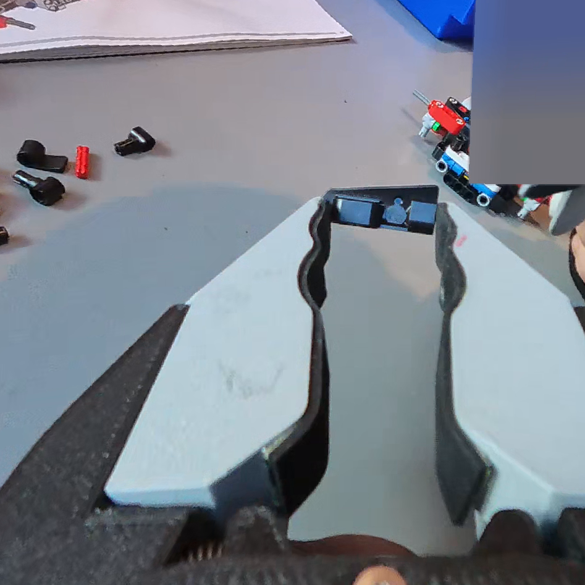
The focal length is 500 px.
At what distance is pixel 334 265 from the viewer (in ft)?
0.734

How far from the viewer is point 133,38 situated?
26.5 centimetres

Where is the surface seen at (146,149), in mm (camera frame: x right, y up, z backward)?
(-61, 64, -228)

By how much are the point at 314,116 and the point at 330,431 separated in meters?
0.183

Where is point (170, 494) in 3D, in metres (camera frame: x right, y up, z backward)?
(-0.014, -0.025, -0.069)

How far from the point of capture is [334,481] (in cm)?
17.0

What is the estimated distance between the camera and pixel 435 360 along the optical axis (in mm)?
209

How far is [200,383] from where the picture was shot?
0.083m

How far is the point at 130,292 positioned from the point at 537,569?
0.163m

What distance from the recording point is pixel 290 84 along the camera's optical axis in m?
0.293

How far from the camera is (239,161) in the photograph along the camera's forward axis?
0.244 meters

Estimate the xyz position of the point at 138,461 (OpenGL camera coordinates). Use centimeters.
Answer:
(-1.9, -2.2, -7.4)

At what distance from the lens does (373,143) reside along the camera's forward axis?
0.937ft

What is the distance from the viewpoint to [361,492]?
0.170m
